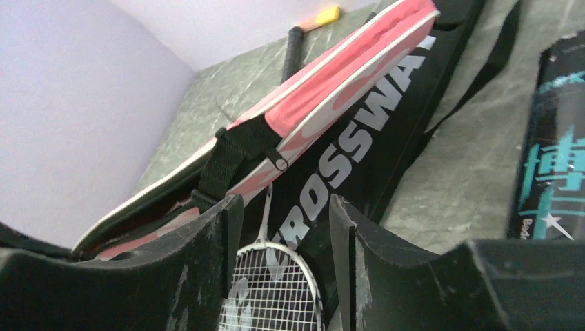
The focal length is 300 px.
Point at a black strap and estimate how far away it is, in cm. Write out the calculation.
Pixel: (246, 141)
Edges: (200, 180), (269, 126)
Apparent size = sqrt((269 - 200)**2 + (180 - 126)**2) = 88 px
Physical size ~ 6.5 cm
Distance = focal length * physical size / apparent size = 300 * 6.5 / 88 = 22.2 cm
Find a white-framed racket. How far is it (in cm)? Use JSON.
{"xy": [273, 301], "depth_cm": 33.2}
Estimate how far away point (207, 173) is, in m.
0.216
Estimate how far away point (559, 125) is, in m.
0.186
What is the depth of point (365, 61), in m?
0.226
